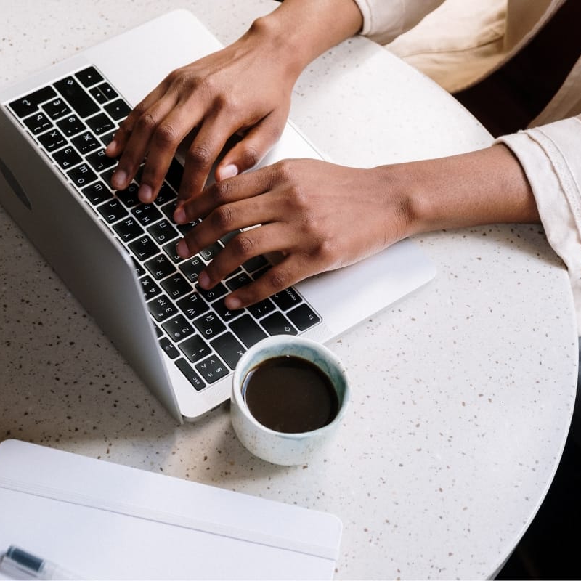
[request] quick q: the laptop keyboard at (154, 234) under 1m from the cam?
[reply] yes
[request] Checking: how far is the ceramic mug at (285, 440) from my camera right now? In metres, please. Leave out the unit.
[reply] 0.725
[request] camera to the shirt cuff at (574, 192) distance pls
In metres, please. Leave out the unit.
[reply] 0.860
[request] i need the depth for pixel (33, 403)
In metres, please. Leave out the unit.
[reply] 0.792
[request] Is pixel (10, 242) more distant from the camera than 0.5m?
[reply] yes
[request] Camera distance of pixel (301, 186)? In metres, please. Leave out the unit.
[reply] 0.857
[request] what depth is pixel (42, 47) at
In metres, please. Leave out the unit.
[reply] 0.973
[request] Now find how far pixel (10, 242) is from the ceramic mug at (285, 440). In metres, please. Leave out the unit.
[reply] 0.279
